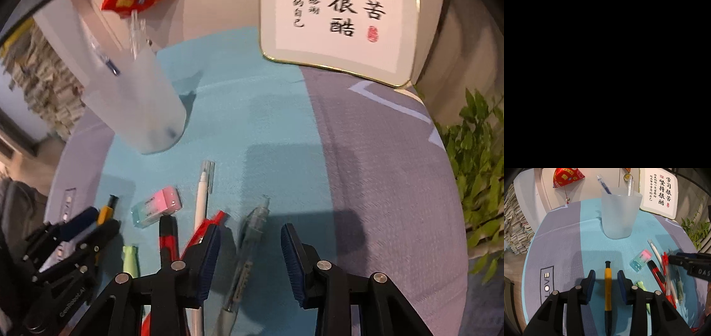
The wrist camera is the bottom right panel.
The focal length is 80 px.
Operator: Give me the range from the camera to the yellow-and-black pen at 608,284. I need it in mm. Roughly is fine.
Robot: I'd estimate 113 millimeters.
Operator: In this photo, does the white pen at 656,252 lie less than 200 millimeters from the point the shot was taken from? (Y/N)
Robot: Y
Operator: is the green highlighter at 641,284 closer than 40 millimeters to the camera
(Y/N)
Robot: N
Operator: What depth does the camera see the red-and-black pen at 656,272 at in mm? Roughly is fine.
Robot: Close to 119 millimeters.
Operator: The frosted cup at 619,215 — depth in mm? Roughly is fine.
Robot: Its depth is about 118 millimeters.
Operator: Next, the distance between the pink-and-teal eraser at 641,260 and the frosted cup at 619,215. I need it in mm. Roughly is fine.
Robot: Looks like 84 millimeters.
Operator: Range to the pink-and-teal eraser at 641,260 in mm? Roughly is fine.
Robot: Maybe 129 millimeters.
